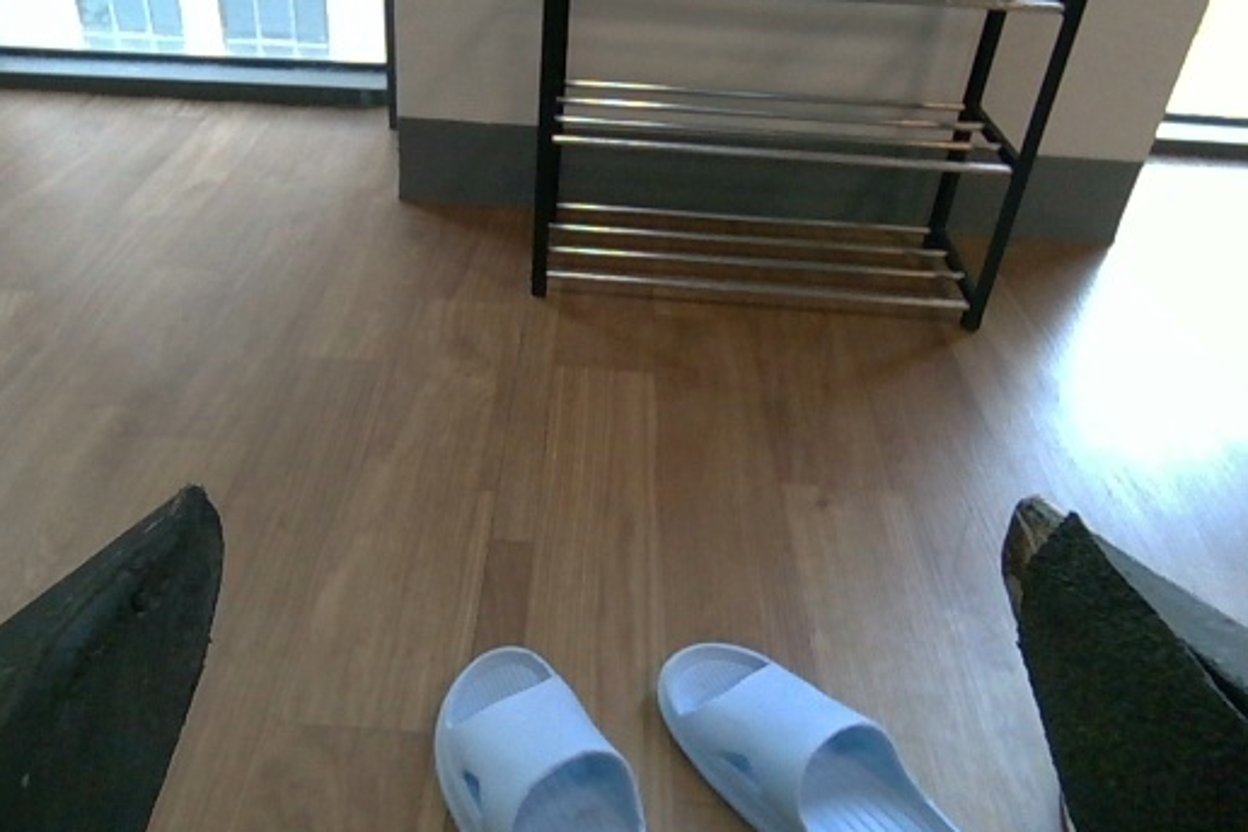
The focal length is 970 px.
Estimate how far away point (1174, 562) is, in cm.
76.6
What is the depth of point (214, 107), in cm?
159.6
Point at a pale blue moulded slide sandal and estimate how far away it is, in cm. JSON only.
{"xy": [542, 799], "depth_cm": 57.2}
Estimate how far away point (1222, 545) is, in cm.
78.1
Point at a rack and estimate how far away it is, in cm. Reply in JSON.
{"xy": [627, 245], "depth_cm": 120.6}
